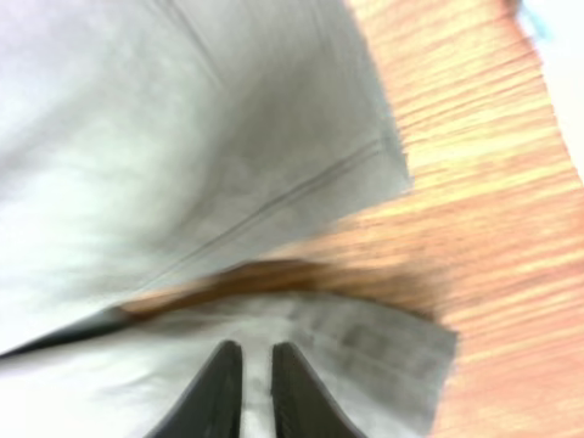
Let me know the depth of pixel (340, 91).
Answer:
about 6.2 in
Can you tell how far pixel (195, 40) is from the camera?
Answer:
about 5.8 in
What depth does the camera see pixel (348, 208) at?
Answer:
about 6.7 in
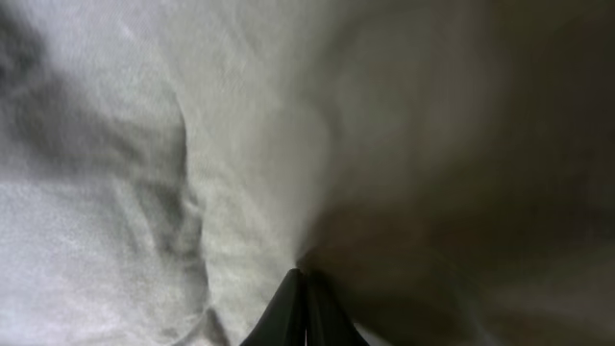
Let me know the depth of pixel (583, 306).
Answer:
about 2.7 in
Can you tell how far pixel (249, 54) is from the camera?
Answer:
about 3.3 in
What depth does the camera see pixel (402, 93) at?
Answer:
about 2.7 in
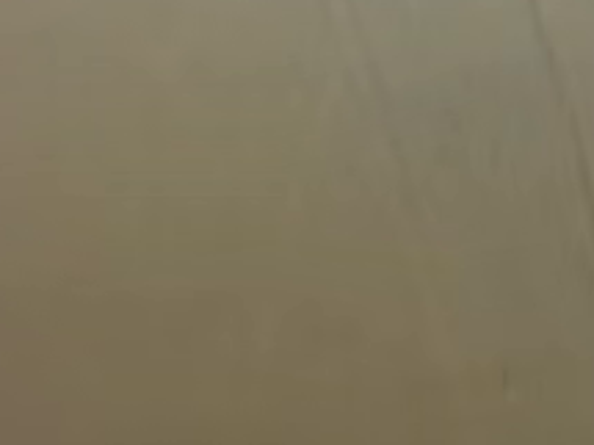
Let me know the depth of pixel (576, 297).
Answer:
about 25.1 in
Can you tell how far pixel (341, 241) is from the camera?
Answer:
about 28.2 in
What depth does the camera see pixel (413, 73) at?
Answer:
about 26.2 in
